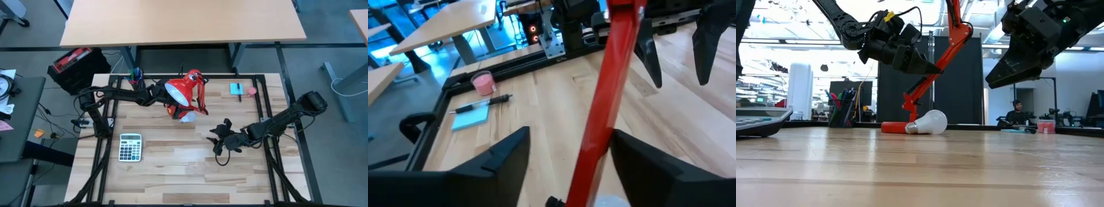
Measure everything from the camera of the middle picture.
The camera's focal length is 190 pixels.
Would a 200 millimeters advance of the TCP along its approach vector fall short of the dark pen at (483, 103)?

Yes

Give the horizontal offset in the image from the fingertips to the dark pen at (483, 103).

17.0 centimeters to the left

